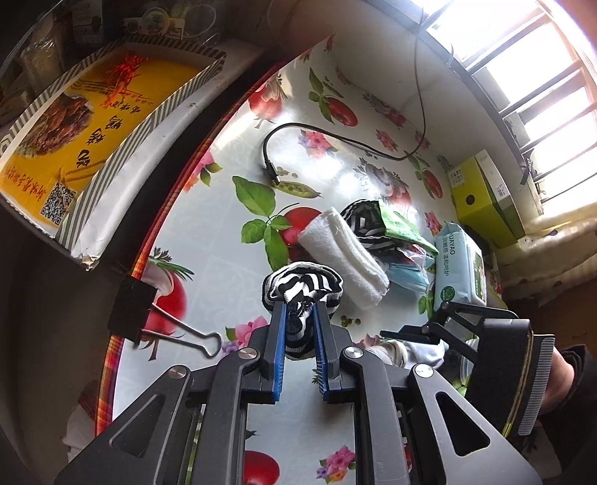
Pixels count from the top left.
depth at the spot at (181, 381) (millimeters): 61
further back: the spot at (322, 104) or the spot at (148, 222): spot at (322, 104)
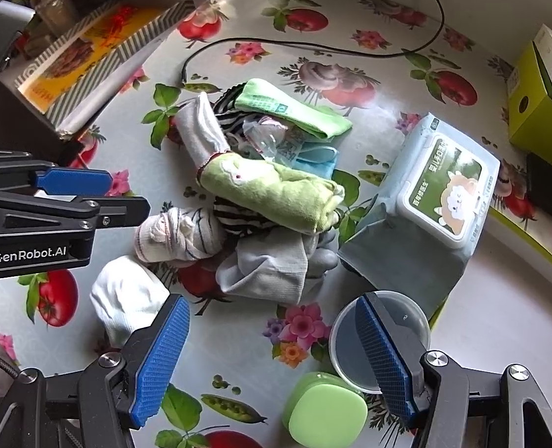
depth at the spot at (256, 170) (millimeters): 236
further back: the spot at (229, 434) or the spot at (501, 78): spot at (501, 78)
